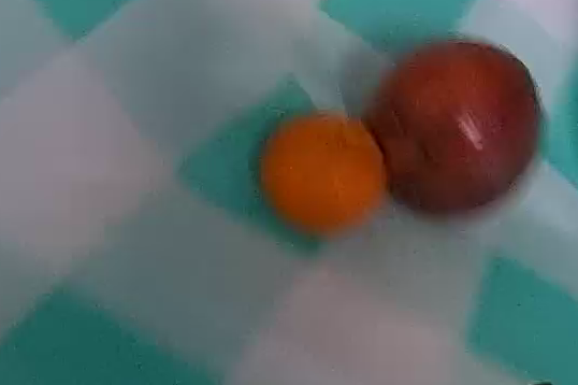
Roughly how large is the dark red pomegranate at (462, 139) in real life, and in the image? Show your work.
Actual span ~ 6.4 cm
Opposite edges: (429, 44), (486, 205)
Span in pixels = sqrt((486 - 429)**2 + (205 - 44)**2) = 171 px
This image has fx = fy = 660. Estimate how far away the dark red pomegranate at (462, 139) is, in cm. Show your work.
Depth = focal length * actual span / span in pixels = 660 * 6.4 / 171 = 24.7 cm
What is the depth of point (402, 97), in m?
0.232
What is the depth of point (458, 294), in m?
0.235
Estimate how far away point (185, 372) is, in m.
0.187
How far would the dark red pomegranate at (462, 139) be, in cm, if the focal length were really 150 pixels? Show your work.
Depth = focal length * actual span / span in pixels = 150 * 6.4 / 171 = 5.6 cm
